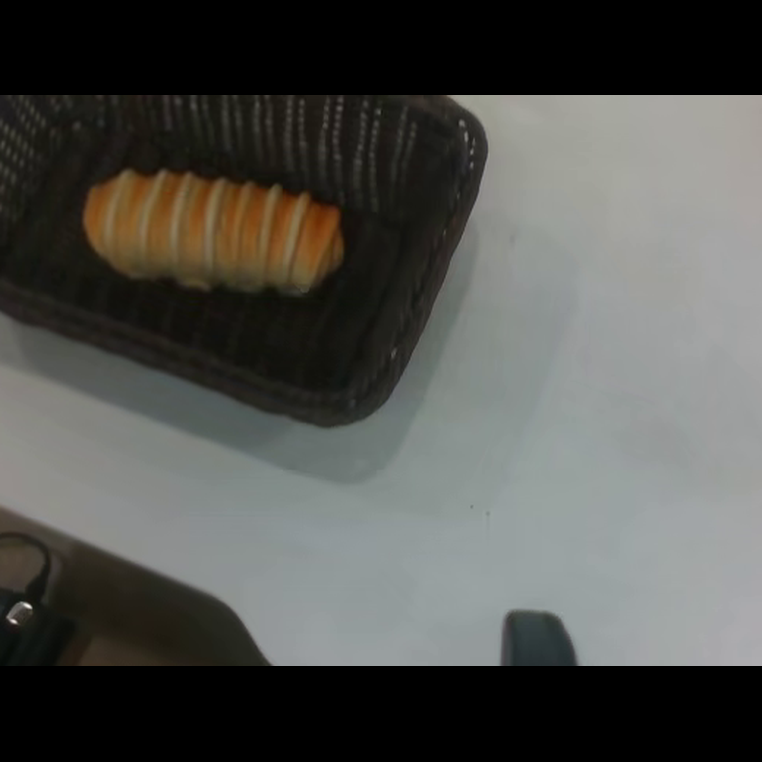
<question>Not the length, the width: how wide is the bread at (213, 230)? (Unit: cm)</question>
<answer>6.1 cm</answer>
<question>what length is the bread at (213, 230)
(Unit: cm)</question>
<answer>14.9 cm</answer>
